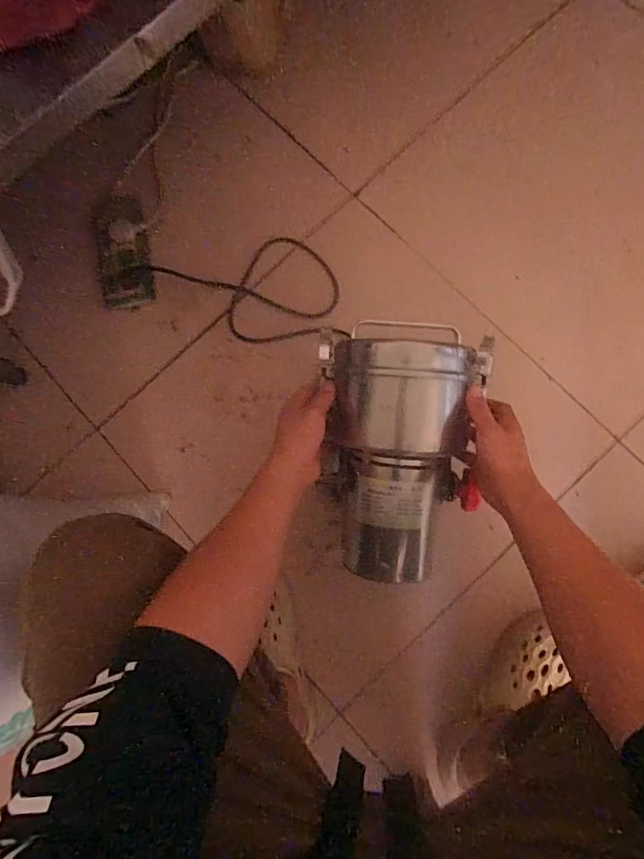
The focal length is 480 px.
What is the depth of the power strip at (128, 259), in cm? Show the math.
Edges: (115, 194), (131, 309)
Real span ≈ 20.0 cm
Span in the image = √((131 − 115)² + (309 − 194)²) = 116 px
Distance = focal length × real span ÷ span in the image = 480 × 20.0 ÷ 116 = 82.8 cm
